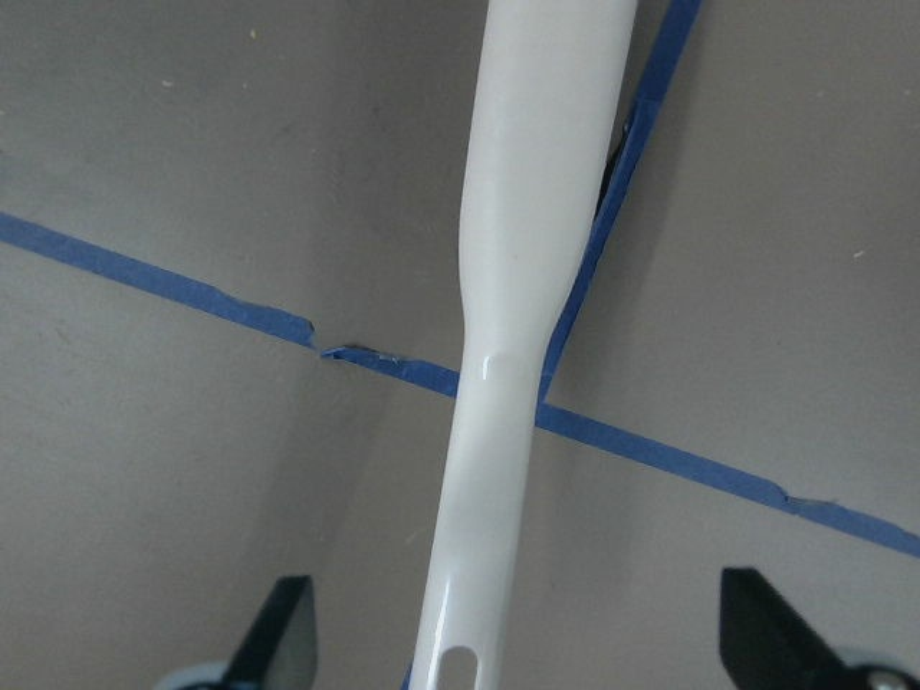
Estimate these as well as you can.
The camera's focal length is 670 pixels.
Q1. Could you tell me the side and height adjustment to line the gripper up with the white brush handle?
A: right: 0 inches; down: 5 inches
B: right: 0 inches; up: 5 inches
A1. B

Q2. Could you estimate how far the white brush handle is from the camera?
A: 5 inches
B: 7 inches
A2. B

